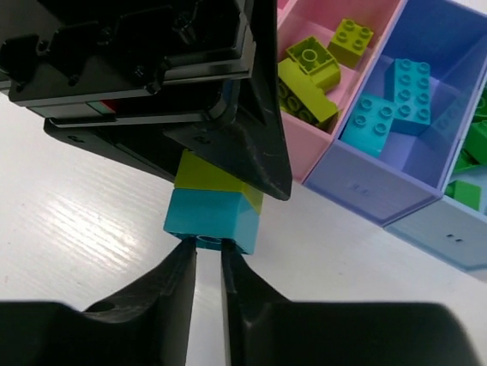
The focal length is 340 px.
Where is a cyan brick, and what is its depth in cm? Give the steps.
Location: (407, 77)
Edge pixels: (408, 59), (408, 133)
Apparent span = 133 - 59 = 74 px
Physical span ≈ 6.8 cm
Depth = focal length · physical span / apparent span = 340 · 6.8 / 74 = 31.2 cm
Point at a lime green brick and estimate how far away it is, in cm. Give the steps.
Location: (351, 40)
Edge pixels: (334, 35), (364, 51)
Apparent span = √((364 - 334)² + (51 - 35)²) = 34 px
Physical span ≈ 3.0 cm
Depth = focal length · physical span / apparent span = 340 · 3.0 / 34 = 30.0 cm
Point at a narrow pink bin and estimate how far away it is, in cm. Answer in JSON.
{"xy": [327, 16], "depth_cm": 32.4}
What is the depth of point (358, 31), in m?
0.31
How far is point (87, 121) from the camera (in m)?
0.10
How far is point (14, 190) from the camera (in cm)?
27.5
